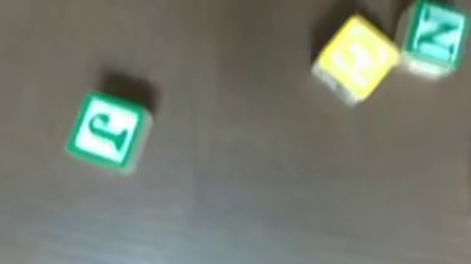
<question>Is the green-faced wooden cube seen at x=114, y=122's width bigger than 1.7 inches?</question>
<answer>no</answer>
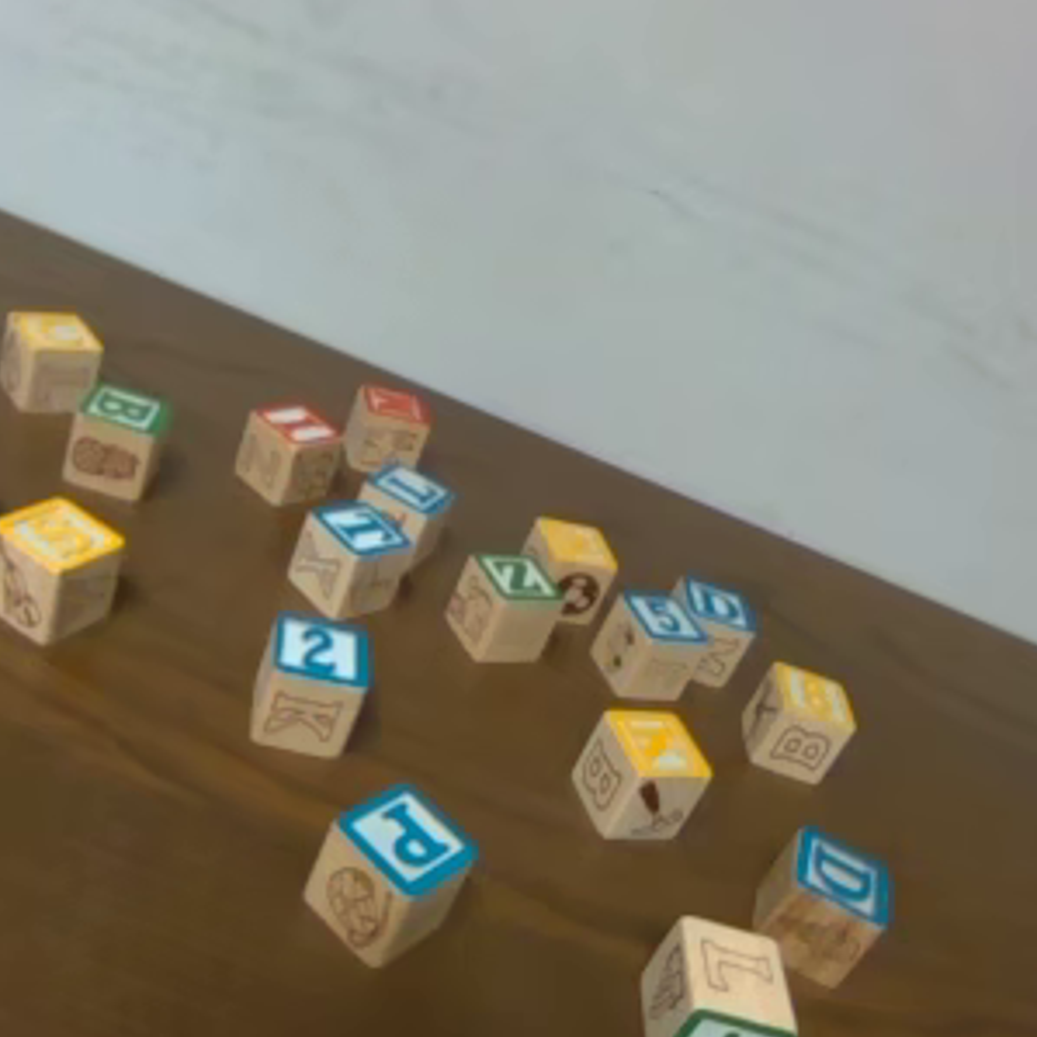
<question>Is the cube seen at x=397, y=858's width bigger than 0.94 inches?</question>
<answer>yes</answer>
